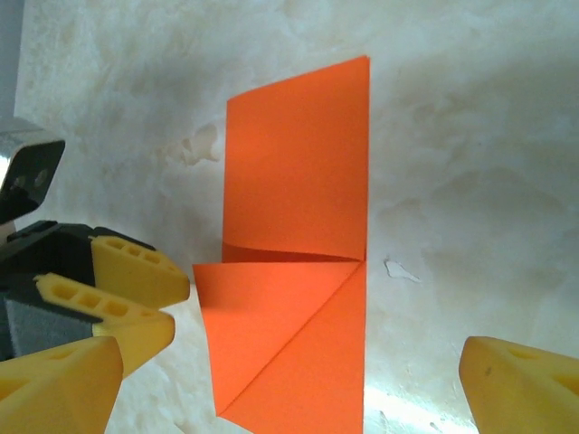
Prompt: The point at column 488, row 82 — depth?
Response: 13.3 centimetres

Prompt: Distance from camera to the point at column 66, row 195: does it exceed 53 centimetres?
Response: no

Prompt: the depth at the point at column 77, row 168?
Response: 38.4 centimetres

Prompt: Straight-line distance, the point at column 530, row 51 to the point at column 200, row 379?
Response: 24.0 centimetres

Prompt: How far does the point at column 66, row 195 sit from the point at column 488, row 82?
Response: 42.3 centimetres

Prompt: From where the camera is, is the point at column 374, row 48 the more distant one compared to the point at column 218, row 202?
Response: no

